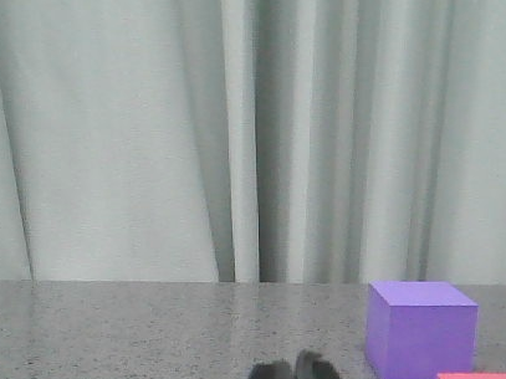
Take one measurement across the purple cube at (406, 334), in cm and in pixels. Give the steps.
Actual span ≈ 7.8 cm
Edge pixels: (367, 333), (475, 336)
Span in the image = √((475 - 367)² + (336 - 333)²) = 108 px
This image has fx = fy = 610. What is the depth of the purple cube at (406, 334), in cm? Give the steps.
Distance from the camera = focal length · actual span / span in the image = 610 · 7.8 / 108 = 44.1 cm
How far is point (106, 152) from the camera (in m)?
0.64
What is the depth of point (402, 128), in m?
0.65
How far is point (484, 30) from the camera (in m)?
0.64
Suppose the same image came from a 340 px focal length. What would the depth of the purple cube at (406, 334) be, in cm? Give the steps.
Distance from the camera = focal length · actual span / span in the image = 340 · 7.8 / 108 = 24.6 cm
